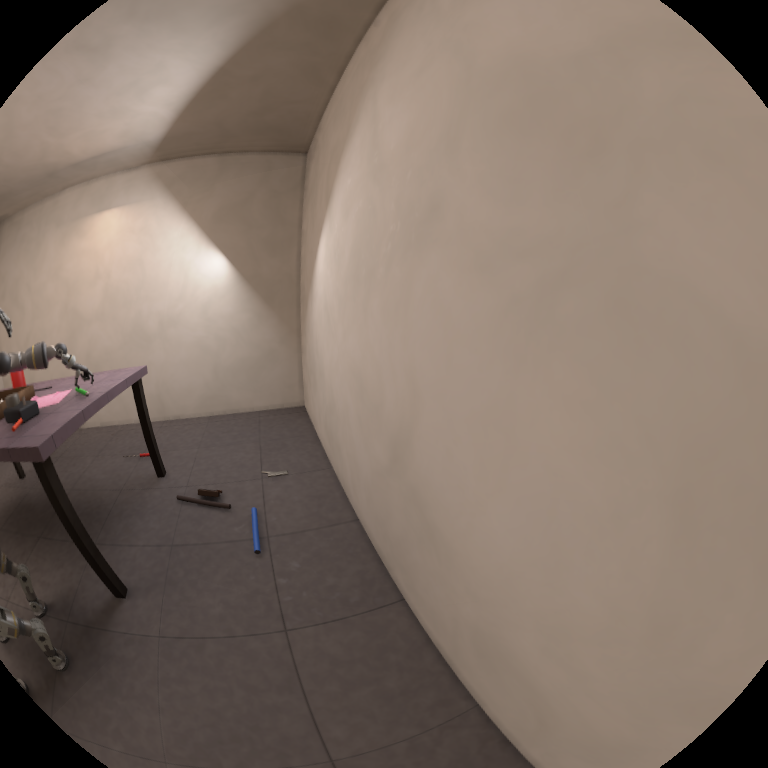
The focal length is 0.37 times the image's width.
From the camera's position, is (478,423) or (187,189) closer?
(478,423)

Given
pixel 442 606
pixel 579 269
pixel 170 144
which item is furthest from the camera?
pixel 170 144

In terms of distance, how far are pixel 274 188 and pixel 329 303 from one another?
65.23 inches

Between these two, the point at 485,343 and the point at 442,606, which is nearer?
the point at 485,343

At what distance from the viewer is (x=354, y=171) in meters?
0.90

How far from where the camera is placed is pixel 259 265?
219.5 cm

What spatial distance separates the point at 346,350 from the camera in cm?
116.8

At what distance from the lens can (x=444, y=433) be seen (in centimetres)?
56.8

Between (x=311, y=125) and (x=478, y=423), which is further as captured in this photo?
(x=311, y=125)

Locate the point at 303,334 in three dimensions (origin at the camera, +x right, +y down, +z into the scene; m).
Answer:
(-0.697, -0.429, 2.376)

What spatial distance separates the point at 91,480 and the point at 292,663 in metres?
1.84

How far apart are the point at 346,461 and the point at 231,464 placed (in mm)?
884

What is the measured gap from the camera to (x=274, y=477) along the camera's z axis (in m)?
1.57

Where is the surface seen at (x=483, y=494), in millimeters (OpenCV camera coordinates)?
(178, 198, 463)

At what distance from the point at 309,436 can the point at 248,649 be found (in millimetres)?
1622

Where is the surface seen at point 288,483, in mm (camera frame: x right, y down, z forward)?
(-557, 580, 1530)

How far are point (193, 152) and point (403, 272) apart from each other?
2.63 metres

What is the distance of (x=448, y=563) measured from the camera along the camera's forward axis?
1.894 feet

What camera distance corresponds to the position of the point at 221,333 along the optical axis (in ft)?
7.29

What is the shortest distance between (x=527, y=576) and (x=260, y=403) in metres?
2.61

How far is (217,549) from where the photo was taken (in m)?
0.98

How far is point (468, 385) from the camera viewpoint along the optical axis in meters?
0.49

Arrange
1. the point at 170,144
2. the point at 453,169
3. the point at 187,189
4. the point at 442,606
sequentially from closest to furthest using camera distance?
the point at 453,169 → the point at 442,606 → the point at 170,144 → the point at 187,189
